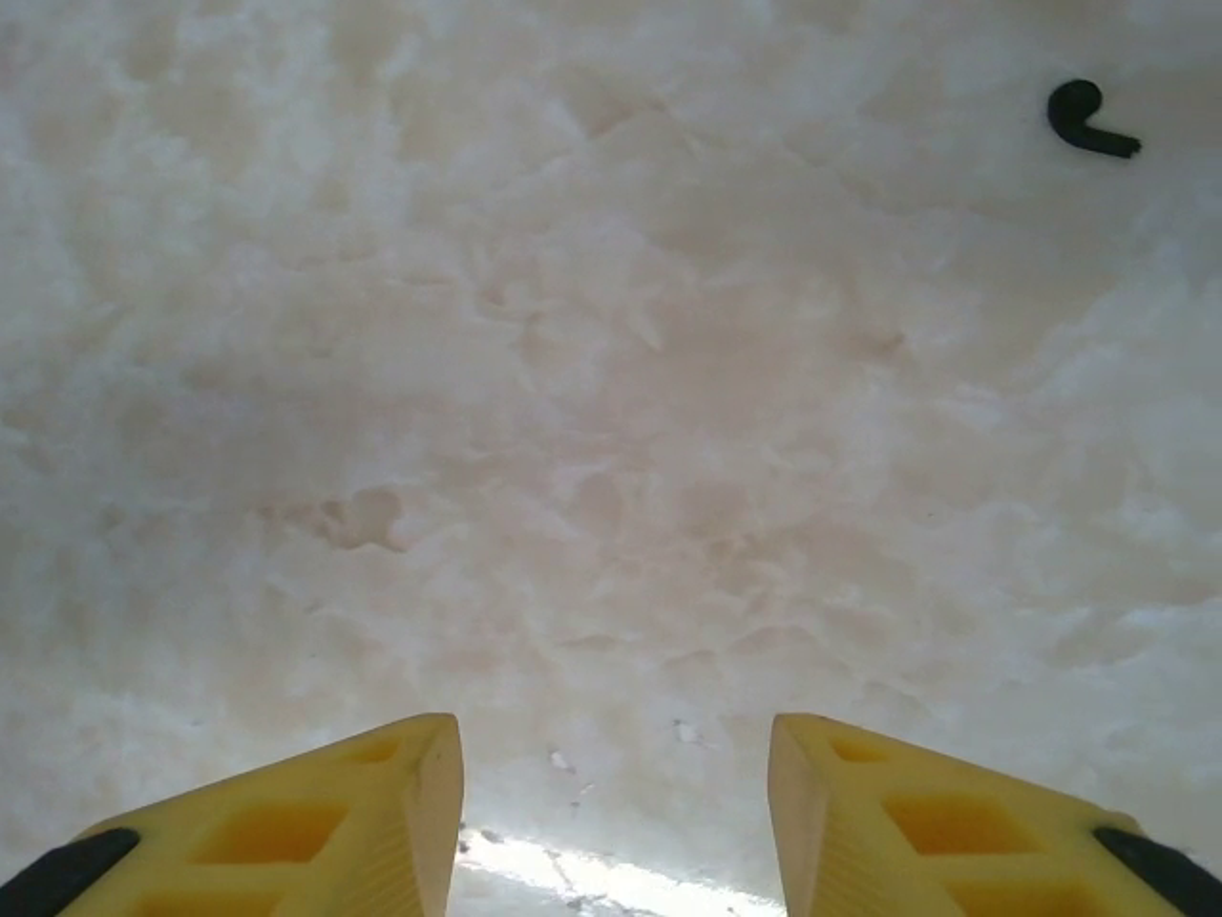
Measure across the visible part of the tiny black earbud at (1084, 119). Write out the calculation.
Real size ≈ 2.8 cm
Endpoints: (1060, 88), (1113, 156)
Size in pixels = √((1113 − 1060)² + (156 − 88)²) = 86 px
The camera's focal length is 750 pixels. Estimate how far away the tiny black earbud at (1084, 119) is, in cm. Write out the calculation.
Distance = focal length × real size ÷ size in pixels = 750 × 2.8 ÷ 86 = 24.4 cm
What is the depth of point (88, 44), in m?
0.397
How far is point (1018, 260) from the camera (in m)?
0.247
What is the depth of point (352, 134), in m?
0.338
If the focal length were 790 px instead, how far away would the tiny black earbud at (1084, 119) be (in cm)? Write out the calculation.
Distance = focal length × real size ÷ size in pixels = 790 × 2.8 ÷ 86 = 25.7 cm
